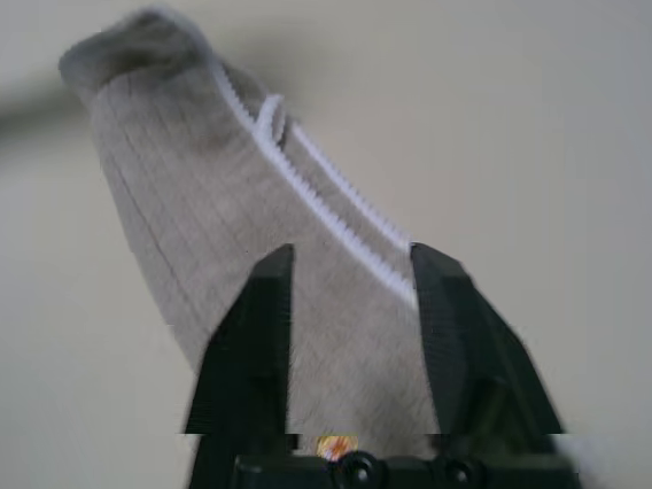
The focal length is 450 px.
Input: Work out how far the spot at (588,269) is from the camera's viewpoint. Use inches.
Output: Looks like 9.1in.
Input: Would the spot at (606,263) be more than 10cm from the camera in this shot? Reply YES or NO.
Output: YES
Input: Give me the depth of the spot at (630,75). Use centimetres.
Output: I'd estimate 27.9cm.
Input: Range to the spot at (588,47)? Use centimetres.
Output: Its depth is about 29.4cm.
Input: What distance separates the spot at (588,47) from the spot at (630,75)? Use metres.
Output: Estimated: 0.033m.
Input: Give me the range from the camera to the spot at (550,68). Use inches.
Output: 11.4in, roughly.
